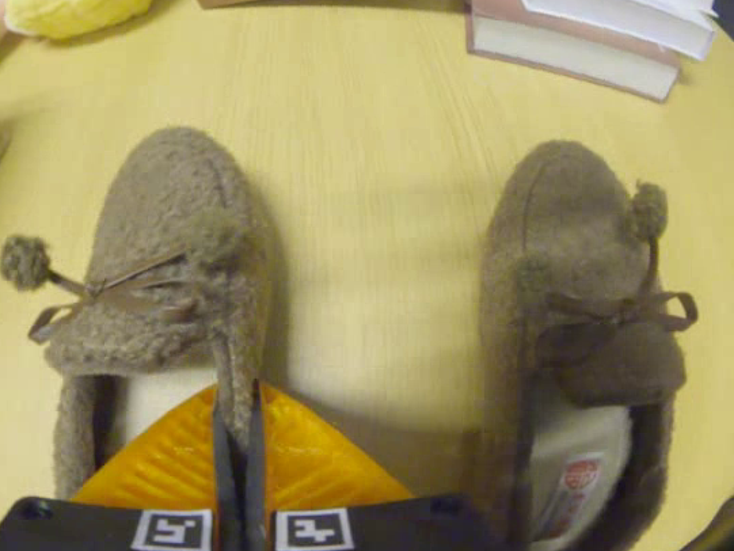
Prompt: depth of the spot at pixel <354, 116>
(in inches) Digits only.
Response: 10.4

Prompt: Taking 2 in as the threshold, is the spot at pixel <267, 486> beyond it from the camera? Yes or no?
Response: yes

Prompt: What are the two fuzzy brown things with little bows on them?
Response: They are a pair of soft brown slip-on shoes, much like slippers or moccasins.

Prompt: How far away from the viewer does the spot at pixel <345, 54> sit (inches)? Digits only.
Response: 11.1

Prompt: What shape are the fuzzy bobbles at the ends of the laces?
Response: They are round, like little balls.

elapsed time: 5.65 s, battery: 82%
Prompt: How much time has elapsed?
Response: The elapsed time is 5.65 s.

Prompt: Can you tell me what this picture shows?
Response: A gripper with orange fingers is reaching for one of two fuzzy brown shoes on a pale wooden surface, with some books and something yellow near the far edge.

Prompt: How far does the pale wooden table at <372, 122> lie from the point of view of this shot (inches)? Digits only.
Response: 10.4

